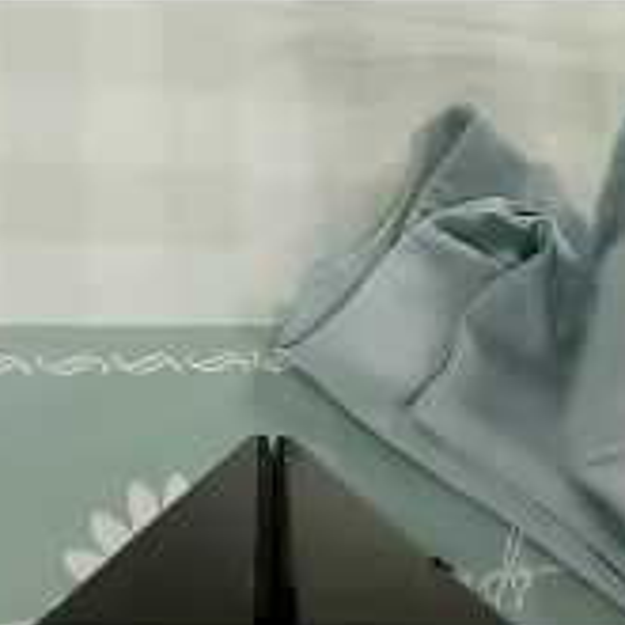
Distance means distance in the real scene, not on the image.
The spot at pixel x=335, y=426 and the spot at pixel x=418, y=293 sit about 3.4 inches from each other.
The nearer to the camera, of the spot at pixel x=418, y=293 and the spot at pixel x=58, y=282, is the spot at pixel x=58, y=282.
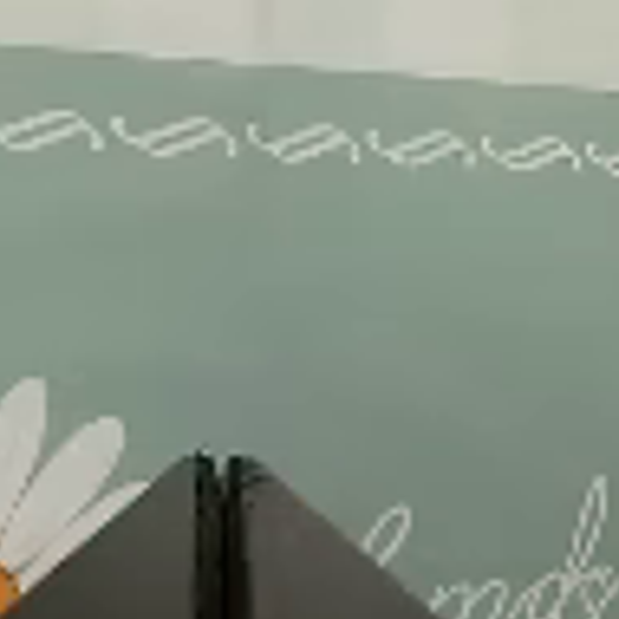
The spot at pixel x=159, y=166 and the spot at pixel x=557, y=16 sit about 4.8 inches from each other.
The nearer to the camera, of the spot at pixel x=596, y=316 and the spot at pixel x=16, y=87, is the spot at pixel x=16, y=87.
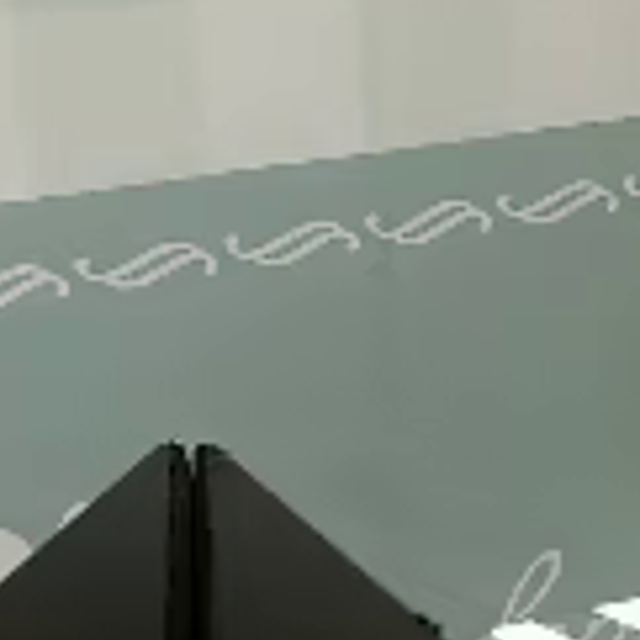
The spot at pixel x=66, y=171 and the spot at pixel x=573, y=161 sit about 4.9 inches from each other.
